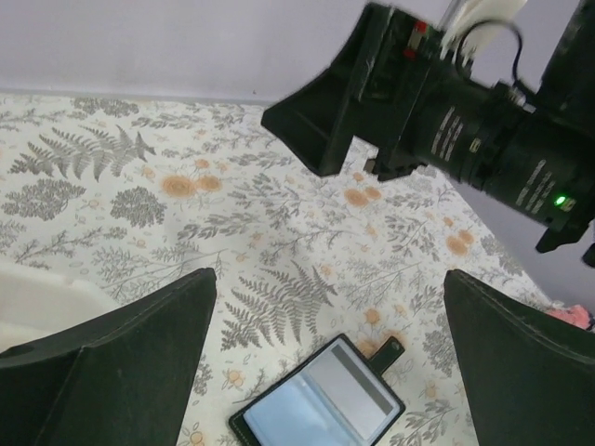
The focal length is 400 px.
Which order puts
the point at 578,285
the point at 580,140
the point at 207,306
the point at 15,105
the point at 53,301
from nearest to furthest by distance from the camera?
the point at 207,306
the point at 580,140
the point at 53,301
the point at 15,105
the point at 578,285

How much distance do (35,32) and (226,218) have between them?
32.4 cm

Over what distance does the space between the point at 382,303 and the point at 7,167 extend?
44.9cm

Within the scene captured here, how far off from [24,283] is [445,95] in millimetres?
320

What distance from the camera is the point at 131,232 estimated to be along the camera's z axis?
1.484 feet

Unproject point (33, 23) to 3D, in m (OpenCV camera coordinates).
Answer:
(-0.315, -0.240, 0.512)

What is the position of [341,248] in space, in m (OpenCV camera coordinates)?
(0.061, 0.035, 0.540)

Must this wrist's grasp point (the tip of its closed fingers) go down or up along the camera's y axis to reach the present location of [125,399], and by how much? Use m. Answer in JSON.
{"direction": "down", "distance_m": 0.018}

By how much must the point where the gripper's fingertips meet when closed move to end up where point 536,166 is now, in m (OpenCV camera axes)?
(0.114, -0.050, 0.051)

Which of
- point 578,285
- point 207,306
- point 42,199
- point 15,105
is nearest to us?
point 207,306

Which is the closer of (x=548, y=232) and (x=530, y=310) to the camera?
(x=530, y=310)

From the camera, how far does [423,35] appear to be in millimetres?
211

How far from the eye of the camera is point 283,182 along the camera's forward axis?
59.0cm

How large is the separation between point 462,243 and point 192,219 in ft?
1.392

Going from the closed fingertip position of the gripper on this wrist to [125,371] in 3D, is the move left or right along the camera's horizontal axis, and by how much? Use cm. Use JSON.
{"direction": "left", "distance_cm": 5.0}

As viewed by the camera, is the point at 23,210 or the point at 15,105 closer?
the point at 23,210

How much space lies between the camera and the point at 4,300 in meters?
0.327

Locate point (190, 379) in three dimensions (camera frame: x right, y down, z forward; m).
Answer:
(-0.033, 0.049, 0.129)

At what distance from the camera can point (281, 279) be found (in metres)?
0.474

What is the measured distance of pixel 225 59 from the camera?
0.645 metres

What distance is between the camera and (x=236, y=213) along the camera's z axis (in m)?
0.519

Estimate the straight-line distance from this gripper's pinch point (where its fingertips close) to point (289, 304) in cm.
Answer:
31.5

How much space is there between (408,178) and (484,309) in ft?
2.072

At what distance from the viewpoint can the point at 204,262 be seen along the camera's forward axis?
1.494 feet

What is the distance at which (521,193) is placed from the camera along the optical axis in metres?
0.209

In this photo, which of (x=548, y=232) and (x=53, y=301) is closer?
(x=548, y=232)

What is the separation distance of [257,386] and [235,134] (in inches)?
15.22
